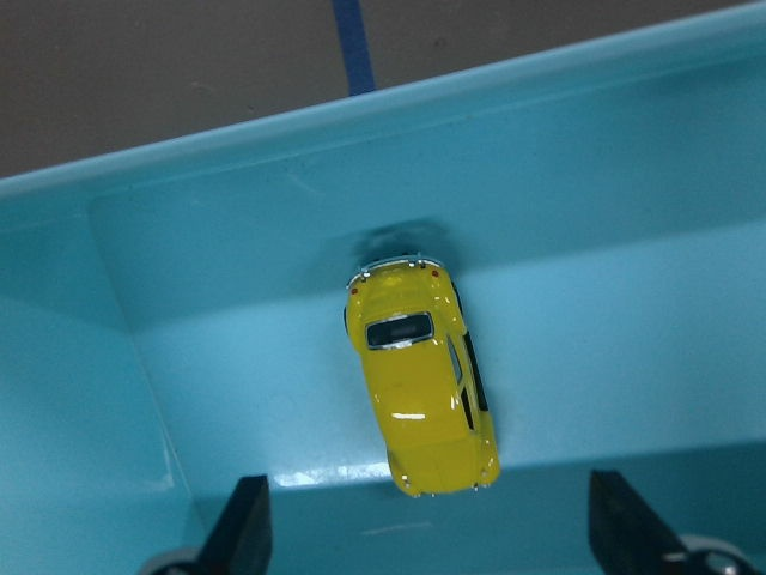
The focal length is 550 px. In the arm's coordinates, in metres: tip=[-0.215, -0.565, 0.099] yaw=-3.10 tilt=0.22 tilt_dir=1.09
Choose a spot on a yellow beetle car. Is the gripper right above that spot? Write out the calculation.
Yellow beetle car: pixel (402, 314)
Spot straight below the gripper: (432, 405)
Error right in the picture: about -0.012 m
Error up in the picture: about 0.035 m
Picture right, in the arm's axes = (cos(yaw), sin(yaw)) = (cos(-3.10), sin(-3.10)) = (-0.999, -0.042)
Picture up, in the arm's axes = (-sin(yaw), cos(yaw)) = (0.042, -0.999)
Move = error right * picture right + error up * picture up = -0.012 * (-0.999, -0.042) + 0.035 * (0.042, -0.999) = (0.013, -0.034) m
Goal = tip + move = (-0.215, -0.565) + (0.013, -0.034) = (-0.202, -0.599) m
Distance to move = sqrt(0.013^2 + (-0.034)^2) = 0.036 m
Lined up (within 0.02 m)? 0.036 >= 0.02, so no
